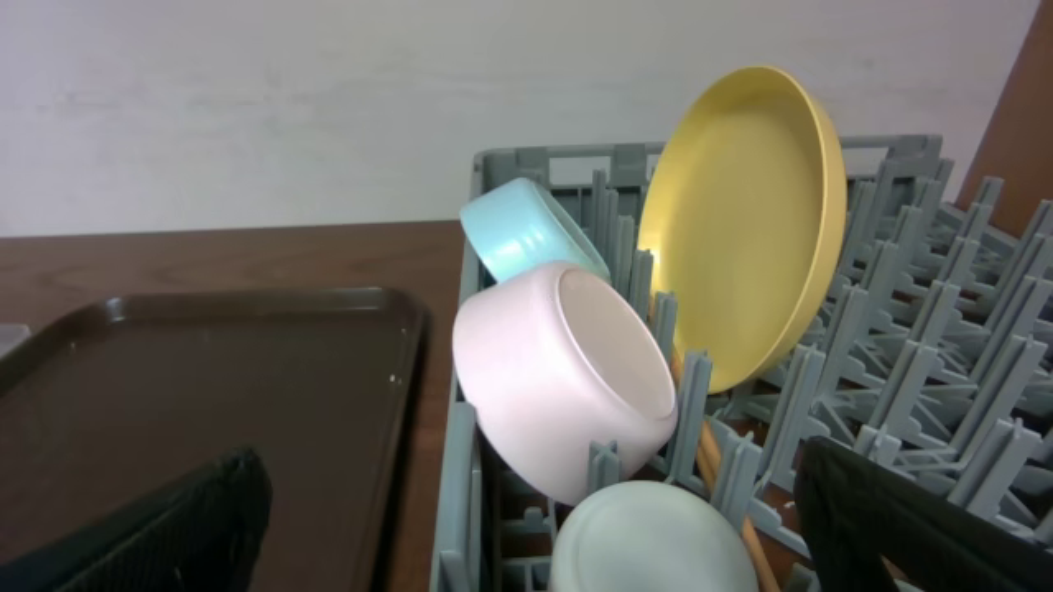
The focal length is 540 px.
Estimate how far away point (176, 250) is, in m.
0.56
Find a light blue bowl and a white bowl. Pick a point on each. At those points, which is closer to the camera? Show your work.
Light blue bowl: pixel (524, 232), depth ≈ 31.6 cm
White bowl: pixel (645, 540), depth ≈ 15.4 cm
Compare the depths: 15.4 < 31.6
Answer: white bowl
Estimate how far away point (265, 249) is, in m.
0.56
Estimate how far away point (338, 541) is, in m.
0.27
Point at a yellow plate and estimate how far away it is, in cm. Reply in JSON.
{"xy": [744, 208], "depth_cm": 31.2}
